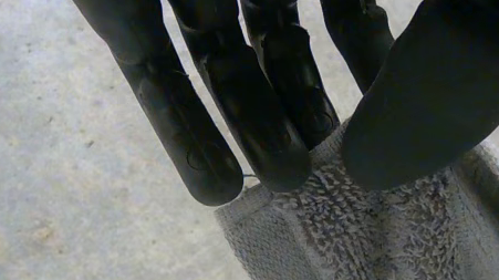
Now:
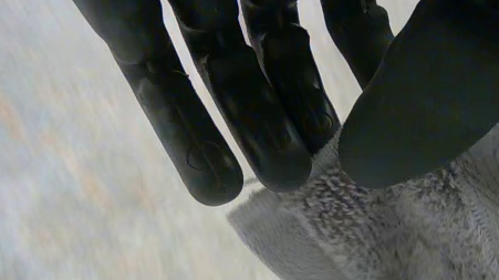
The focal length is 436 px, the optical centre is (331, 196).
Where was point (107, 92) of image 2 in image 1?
[3, 128]
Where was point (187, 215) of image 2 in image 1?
[101, 256]
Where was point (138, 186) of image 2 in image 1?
[43, 228]
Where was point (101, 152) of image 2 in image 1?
out of view
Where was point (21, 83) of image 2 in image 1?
out of view
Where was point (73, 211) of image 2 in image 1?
out of view
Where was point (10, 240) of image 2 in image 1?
out of view
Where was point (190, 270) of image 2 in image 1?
out of view
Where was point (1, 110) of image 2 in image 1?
out of view
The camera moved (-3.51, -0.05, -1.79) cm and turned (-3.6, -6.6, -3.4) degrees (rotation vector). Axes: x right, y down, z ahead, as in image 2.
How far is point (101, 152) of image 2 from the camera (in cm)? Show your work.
Match in image 1: out of view, so can't triangulate
Depth by eye ≈ 64.1 cm
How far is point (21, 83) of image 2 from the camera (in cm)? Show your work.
Match in image 1: out of view, so can't triangulate
Depth by eye ≈ 60.7 cm
